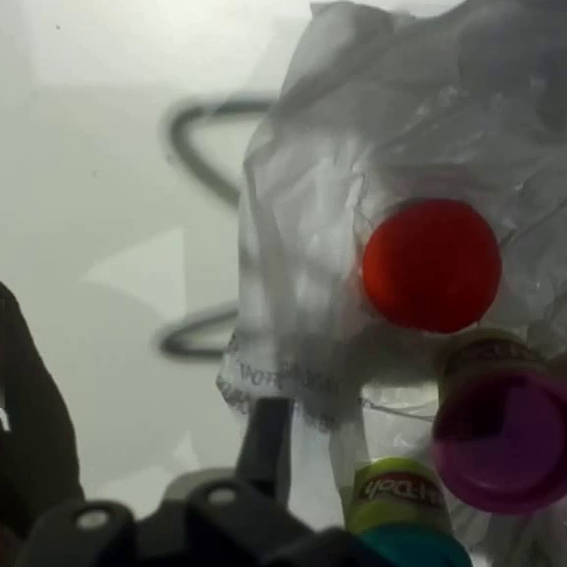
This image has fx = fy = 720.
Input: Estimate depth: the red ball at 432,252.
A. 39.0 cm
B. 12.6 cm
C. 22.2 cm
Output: C
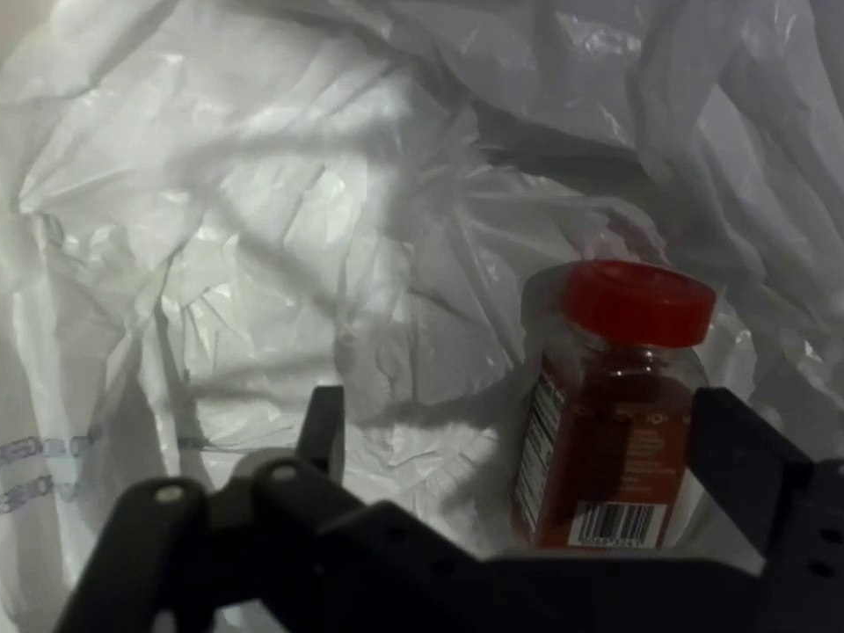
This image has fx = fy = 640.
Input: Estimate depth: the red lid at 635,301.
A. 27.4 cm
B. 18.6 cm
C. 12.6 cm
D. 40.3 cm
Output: B
